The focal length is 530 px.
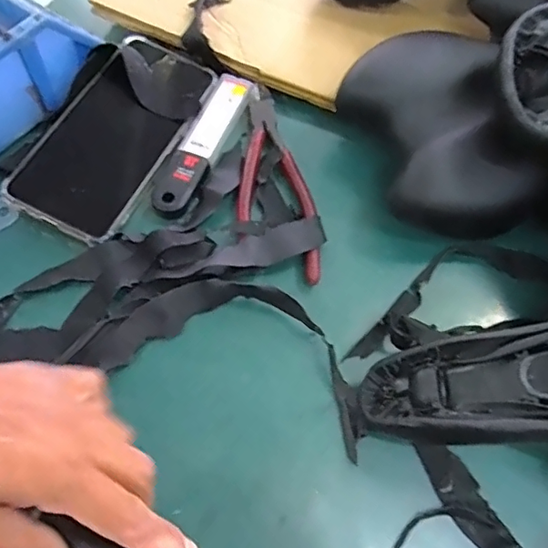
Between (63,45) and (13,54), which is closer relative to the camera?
(13,54)

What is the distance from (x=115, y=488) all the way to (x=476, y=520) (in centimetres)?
18.4

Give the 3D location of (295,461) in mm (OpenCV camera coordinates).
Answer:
(12, 104, 295)

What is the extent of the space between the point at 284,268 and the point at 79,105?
19.2 cm

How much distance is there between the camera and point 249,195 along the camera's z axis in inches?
14.39

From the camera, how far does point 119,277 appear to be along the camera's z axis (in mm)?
334

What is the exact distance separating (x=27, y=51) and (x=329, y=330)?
0.862ft

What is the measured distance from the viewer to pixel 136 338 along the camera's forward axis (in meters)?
0.320

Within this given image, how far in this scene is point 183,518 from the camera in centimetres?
28.1

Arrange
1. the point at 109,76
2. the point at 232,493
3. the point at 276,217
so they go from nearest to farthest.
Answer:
1. the point at 232,493
2. the point at 276,217
3. the point at 109,76

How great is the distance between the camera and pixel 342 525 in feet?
0.922

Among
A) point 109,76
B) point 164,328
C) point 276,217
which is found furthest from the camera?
point 109,76

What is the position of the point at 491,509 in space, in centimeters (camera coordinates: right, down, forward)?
(11.4, 12.3, 27.9)

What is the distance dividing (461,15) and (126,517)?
0.456m

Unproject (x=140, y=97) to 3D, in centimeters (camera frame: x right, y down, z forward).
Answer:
(-9.7, -12.8, 38.6)

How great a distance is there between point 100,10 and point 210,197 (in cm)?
19.5

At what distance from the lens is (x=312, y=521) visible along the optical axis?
0.925 ft

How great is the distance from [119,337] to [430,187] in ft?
0.685

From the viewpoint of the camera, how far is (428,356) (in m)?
0.279

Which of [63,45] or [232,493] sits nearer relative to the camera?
[232,493]

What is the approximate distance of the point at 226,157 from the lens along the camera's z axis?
37.9 centimetres

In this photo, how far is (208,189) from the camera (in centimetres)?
36.8

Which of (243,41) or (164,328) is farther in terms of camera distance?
(243,41)
